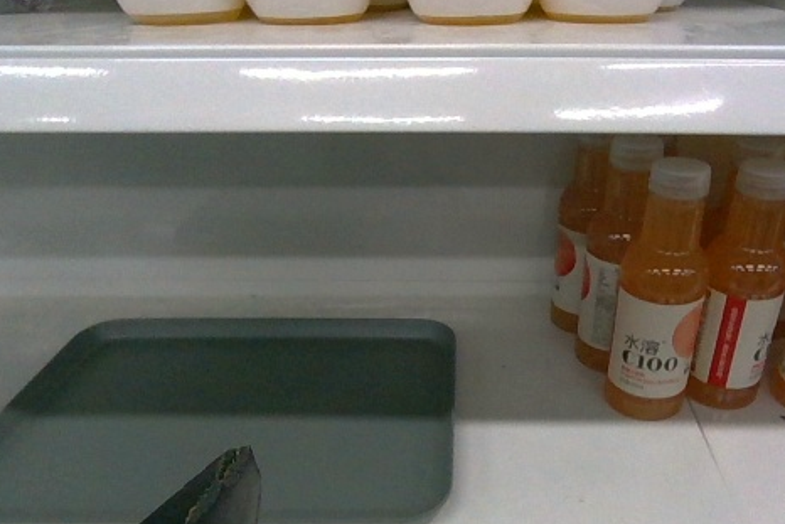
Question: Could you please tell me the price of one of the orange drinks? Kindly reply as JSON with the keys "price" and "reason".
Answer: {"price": null, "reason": "No price is visible in the photo, so I can't tell what the drink costs."}

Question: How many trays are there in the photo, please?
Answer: There is one tray in the photo.

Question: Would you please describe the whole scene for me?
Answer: The photo shows white shelving with a dark grey-green tray on the left and a group of orange drink bottles with pale labels on the right. Above them is another white shelf, where the bottoms of several pale containers can be seen. A dark, pointed object, probably part of the gripper, reaches in from the bottom edge.

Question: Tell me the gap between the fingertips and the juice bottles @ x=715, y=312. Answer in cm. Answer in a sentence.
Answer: The distance separating the juice bottles @ x=715, y=312 from the fingertips is 43.6 cm.

